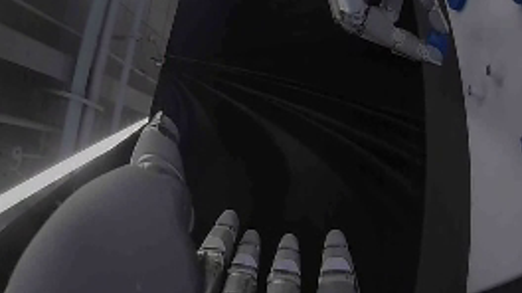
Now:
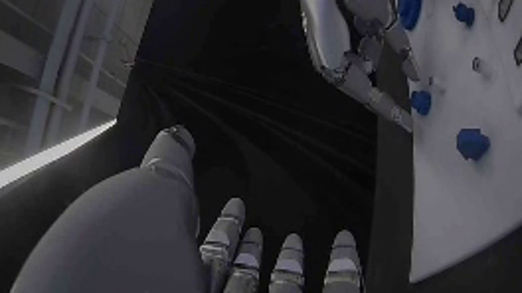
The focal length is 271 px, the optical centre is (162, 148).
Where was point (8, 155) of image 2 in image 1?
[43, 159]
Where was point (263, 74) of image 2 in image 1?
[297, 62]
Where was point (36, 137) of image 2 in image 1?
[70, 140]
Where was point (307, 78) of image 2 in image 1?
[343, 63]
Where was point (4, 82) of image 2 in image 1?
[36, 87]
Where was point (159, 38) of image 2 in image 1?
[188, 32]
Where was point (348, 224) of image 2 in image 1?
[391, 217]
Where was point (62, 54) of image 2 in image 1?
[92, 56]
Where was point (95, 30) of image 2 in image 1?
[124, 29]
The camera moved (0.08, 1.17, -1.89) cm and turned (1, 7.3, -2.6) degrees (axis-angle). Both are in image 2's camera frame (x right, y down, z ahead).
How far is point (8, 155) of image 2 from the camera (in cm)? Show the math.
Same point in image 1: (43, 159)
Lens distortion: too large to triangulate
Depth ≈ 225.2 cm
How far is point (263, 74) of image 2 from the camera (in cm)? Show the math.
Same point in image 1: (297, 62)
Lens distortion: too large to triangulate
Depth ≈ 114.7 cm
